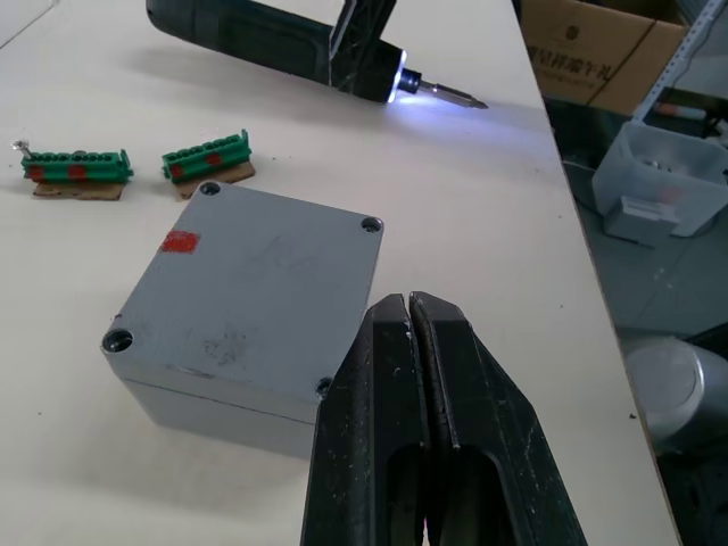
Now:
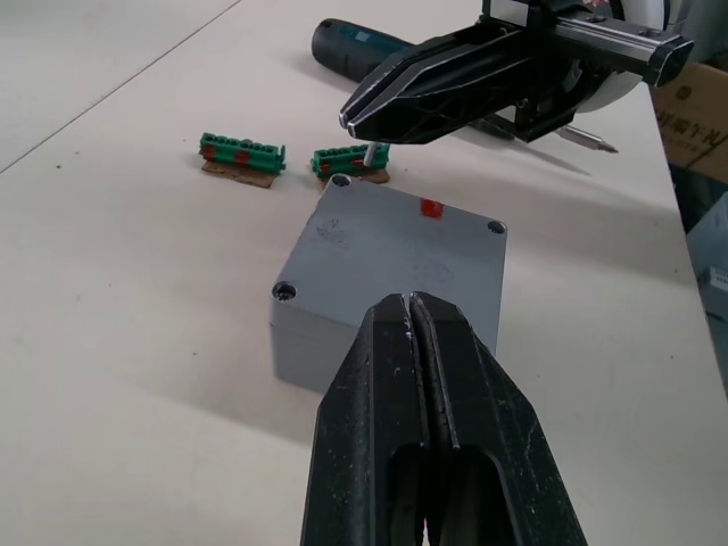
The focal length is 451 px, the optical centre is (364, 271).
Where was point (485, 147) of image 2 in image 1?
[358, 119]
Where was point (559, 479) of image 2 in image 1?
on the gripper
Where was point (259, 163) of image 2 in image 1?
[100, 174]
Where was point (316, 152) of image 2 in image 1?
[164, 157]
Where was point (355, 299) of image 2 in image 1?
[180, 327]
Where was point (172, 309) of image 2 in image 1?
[4, 366]
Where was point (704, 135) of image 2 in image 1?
[597, 72]
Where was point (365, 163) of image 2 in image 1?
[223, 159]
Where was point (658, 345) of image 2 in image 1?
[546, 298]
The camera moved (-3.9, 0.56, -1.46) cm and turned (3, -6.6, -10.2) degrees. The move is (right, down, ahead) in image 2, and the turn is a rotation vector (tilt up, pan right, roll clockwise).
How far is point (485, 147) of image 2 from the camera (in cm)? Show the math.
In image 1: (358, 119)
Lens distortion: small
Without the rotation = (358, 119) rotated by (-3, 6.6, 10.2) degrees = (434, 150)
Shift in x = 434 - 485 = -51 px
Pixels from centre = 434 - 364 = 70 px
Depth = (focal length * move right - pixels from centre * move ahead) / shift = (451 * (-3.9) - 70 * (-1.46)) / (-51) = (-1758.9 - (-102.2)) / (-51) = -1656.7 / (-51) = 32.5 cm
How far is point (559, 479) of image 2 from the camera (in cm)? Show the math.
In image 1: it moves with the camera, so can't triangulate
Depth ≈ 5.7 cm
